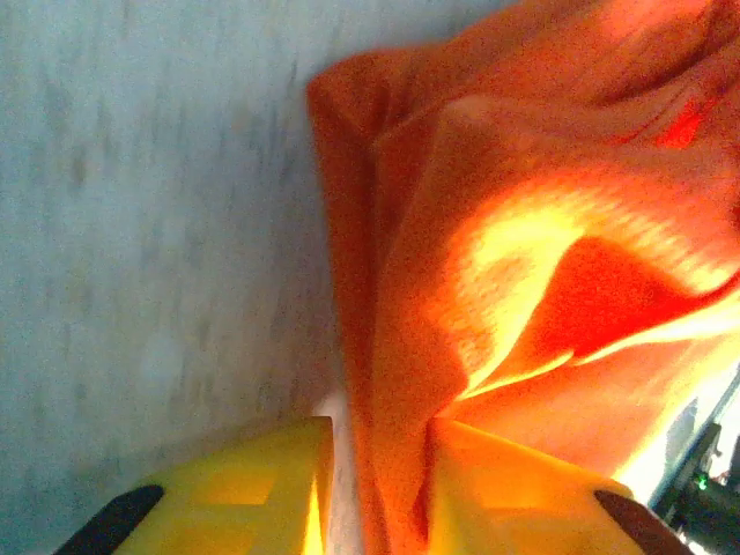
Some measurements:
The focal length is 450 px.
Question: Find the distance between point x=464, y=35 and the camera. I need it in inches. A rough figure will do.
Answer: 4in

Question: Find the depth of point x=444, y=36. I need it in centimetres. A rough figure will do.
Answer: 9cm

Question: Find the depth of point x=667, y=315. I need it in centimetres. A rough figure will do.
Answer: 12cm

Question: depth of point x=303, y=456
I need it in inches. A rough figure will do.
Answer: 3in

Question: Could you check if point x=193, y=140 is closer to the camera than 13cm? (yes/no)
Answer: Yes

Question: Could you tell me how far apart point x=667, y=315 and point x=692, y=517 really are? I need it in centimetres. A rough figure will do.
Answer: 42cm

